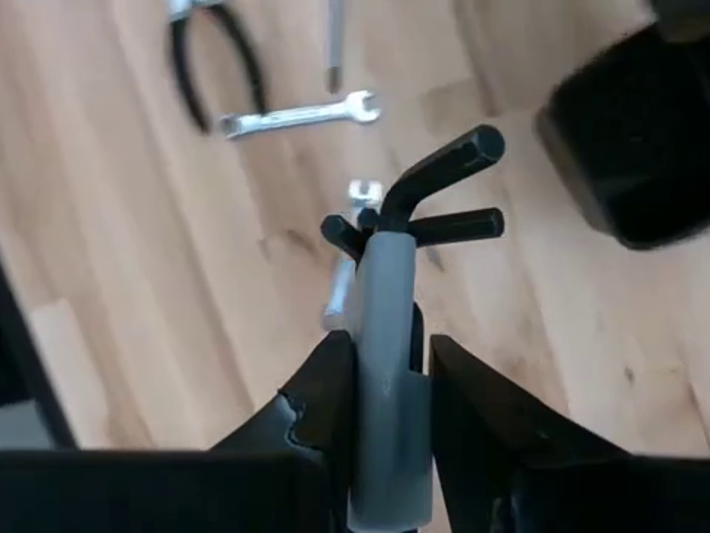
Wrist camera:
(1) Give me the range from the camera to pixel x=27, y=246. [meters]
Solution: around 0.345 meters
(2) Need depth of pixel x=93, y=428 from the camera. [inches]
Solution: around 14.4 inches
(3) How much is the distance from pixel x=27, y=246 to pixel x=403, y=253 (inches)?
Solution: around 13.8 inches
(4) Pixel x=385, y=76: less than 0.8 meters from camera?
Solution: yep
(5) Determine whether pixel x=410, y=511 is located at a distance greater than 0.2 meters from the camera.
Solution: nope
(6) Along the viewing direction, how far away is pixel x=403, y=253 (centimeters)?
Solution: around 10.4 centimeters
